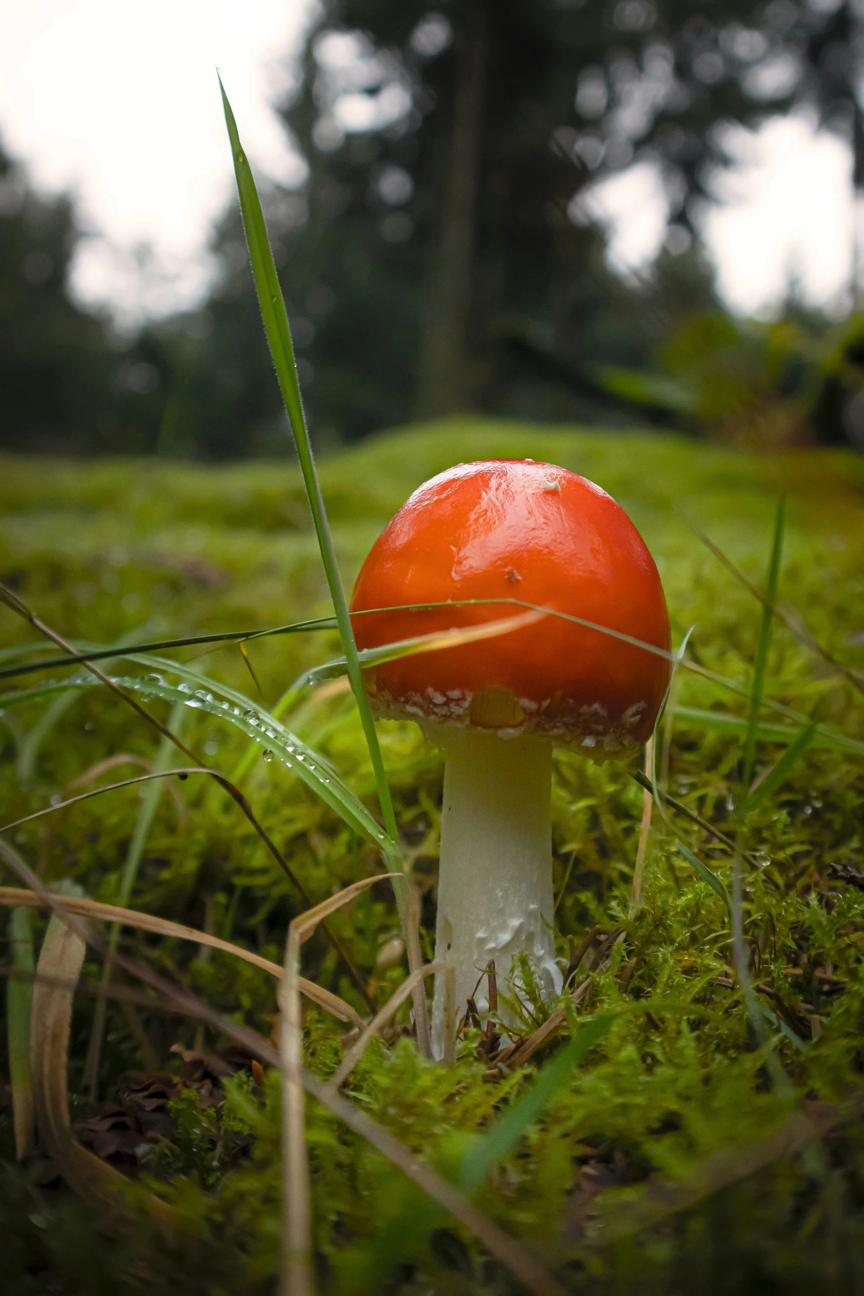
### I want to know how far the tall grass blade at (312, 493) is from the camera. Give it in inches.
~6.0 inches

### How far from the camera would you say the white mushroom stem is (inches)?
~7.3 inches

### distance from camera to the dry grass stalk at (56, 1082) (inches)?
~5.9 inches

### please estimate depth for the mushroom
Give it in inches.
~6.2 inches

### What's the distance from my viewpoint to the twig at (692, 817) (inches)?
~7.0 inches

